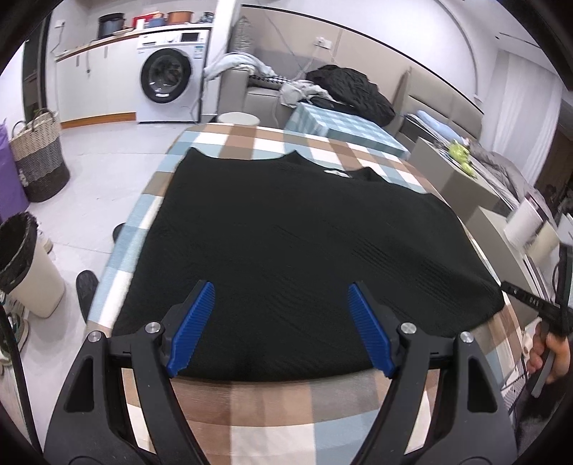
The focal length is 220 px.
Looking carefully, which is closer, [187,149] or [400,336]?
[400,336]

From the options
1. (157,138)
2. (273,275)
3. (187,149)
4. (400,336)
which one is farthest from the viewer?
(157,138)

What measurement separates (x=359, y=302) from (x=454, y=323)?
11.50 inches

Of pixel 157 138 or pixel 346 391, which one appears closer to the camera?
pixel 346 391

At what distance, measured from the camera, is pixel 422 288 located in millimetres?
273

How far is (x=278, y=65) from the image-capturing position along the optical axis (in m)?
2.025

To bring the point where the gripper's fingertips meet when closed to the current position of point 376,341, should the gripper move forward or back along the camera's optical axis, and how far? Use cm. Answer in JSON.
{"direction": "back", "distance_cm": 5.9}

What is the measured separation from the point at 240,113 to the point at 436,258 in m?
1.693

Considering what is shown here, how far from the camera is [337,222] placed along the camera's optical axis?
1.146 feet

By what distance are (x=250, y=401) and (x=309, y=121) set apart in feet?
4.923

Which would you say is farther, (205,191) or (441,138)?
(441,138)

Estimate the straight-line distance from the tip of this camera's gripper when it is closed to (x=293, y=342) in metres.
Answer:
0.107

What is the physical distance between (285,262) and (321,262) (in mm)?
48

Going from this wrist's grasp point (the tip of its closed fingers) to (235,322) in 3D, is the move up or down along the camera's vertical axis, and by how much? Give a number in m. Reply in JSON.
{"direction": "down", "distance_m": 0.062}

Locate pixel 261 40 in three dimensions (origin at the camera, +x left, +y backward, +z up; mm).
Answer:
(207, -1810, 2051)

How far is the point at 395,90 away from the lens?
2376 mm

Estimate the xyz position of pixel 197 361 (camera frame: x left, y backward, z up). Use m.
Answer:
(0.074, -0.158, -0.123)

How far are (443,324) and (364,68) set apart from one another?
302.3 centimetres

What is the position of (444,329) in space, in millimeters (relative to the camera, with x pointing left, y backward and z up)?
(-237, -224, -153)

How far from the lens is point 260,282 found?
0.239 m

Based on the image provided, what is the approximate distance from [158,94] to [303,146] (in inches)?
74.35

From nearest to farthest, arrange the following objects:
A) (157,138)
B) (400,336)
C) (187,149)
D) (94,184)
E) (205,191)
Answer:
1. (400,336)
2. (205,191)
3. (187,149)
4. (94,184)
5. (157,138)

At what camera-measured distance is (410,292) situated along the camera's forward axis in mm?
265

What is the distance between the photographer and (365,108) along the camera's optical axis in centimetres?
165.7

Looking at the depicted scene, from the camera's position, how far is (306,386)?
0.565 ft

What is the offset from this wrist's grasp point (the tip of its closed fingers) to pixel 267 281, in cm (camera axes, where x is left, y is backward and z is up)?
(1.4, -11.2, -3.0)

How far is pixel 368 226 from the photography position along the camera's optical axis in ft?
1.165
